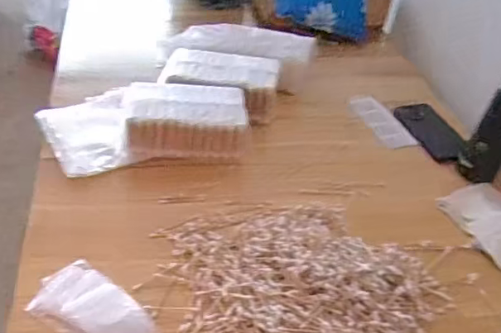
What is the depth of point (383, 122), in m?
0.91
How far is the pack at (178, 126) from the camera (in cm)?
82.1
